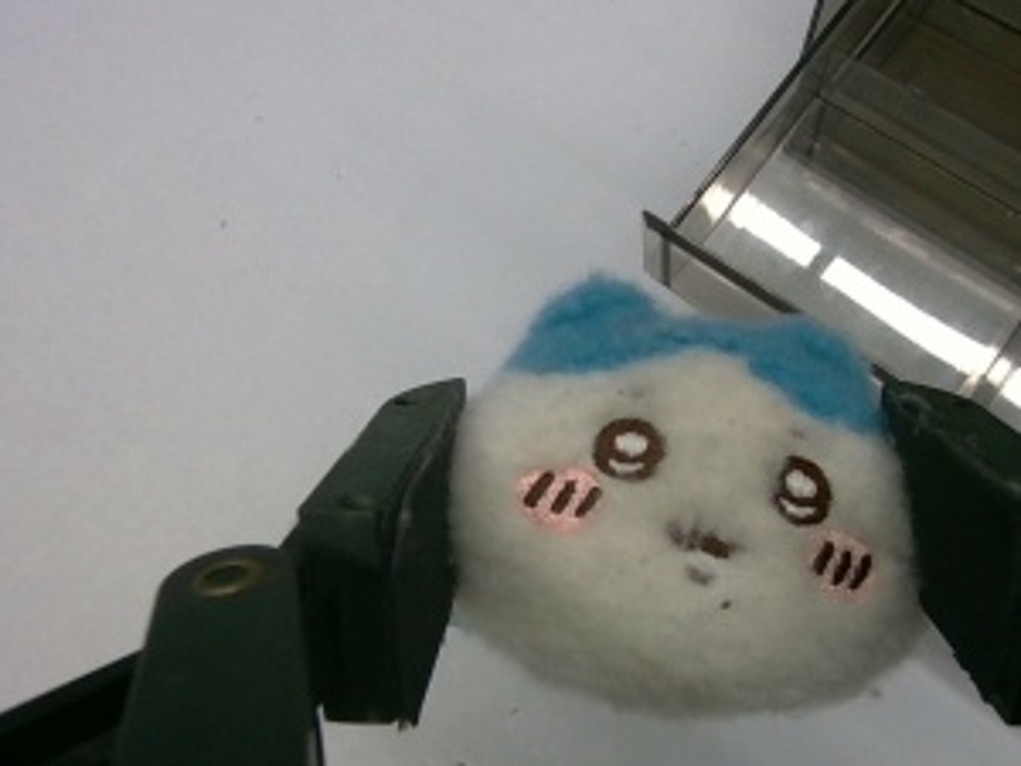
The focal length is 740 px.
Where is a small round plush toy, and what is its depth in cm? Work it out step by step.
Pixel: (675, 508)
Edges: (454, 495), (900, 495)
Apparent size = 900 − 454 = 446 px
Real size ≈ 5.2 cm
Depth = focal length × real size / apparent size = 740 × 5.2 / 446 = 8.6 cm
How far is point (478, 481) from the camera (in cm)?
8.5
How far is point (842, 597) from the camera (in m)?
0.082
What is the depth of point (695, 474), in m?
0.083
